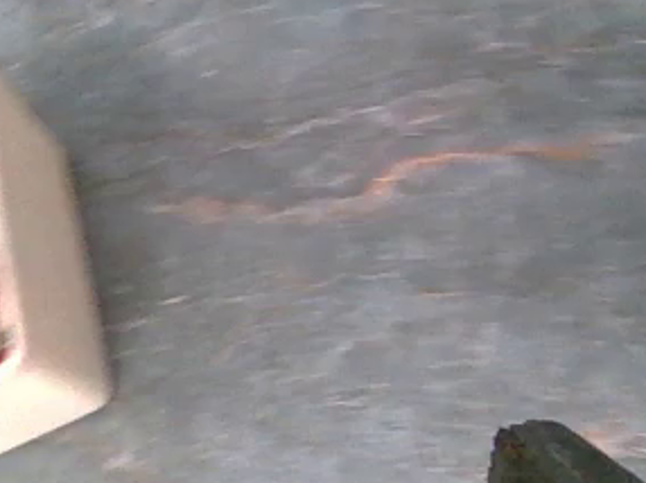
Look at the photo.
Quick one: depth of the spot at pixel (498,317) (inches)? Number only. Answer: 11.8
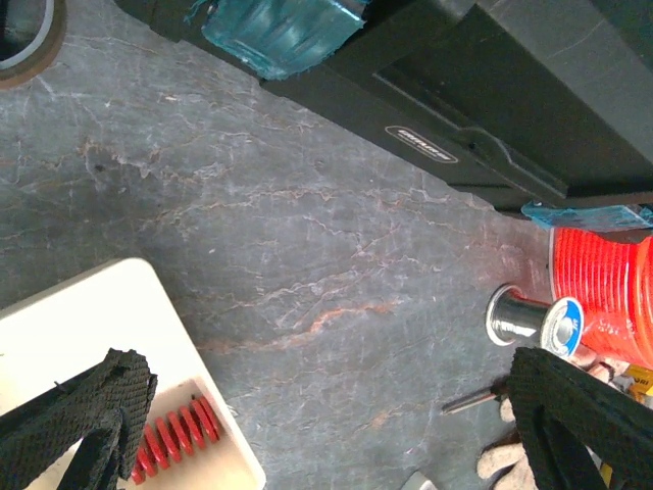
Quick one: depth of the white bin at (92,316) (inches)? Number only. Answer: 8.9
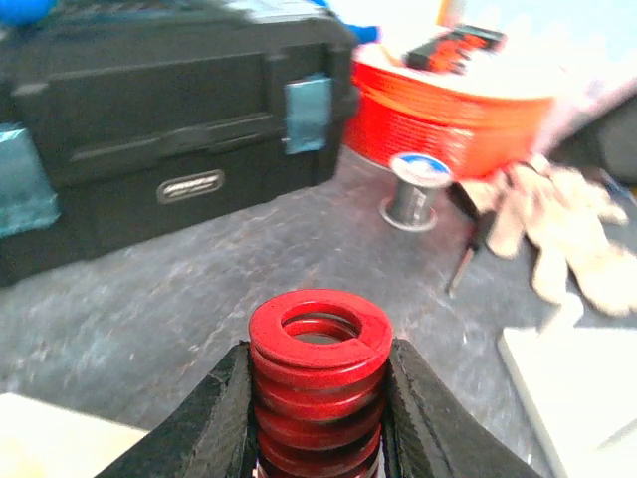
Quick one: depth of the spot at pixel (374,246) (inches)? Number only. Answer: 16.1
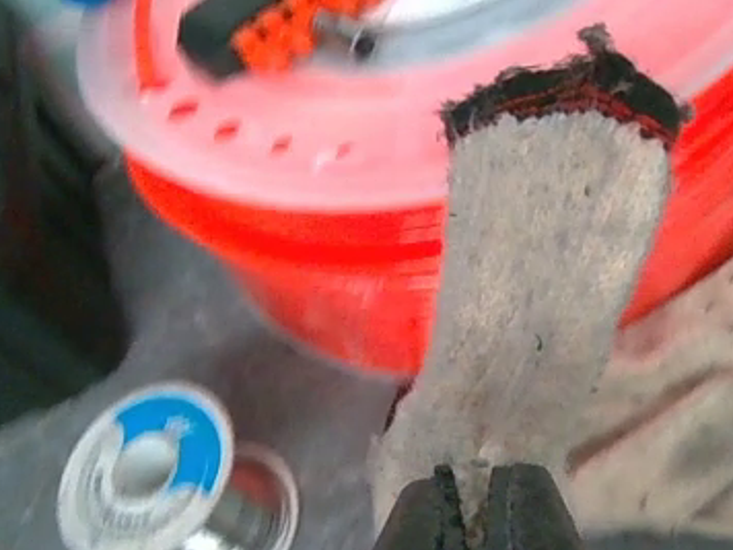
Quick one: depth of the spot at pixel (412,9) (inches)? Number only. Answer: 11.3
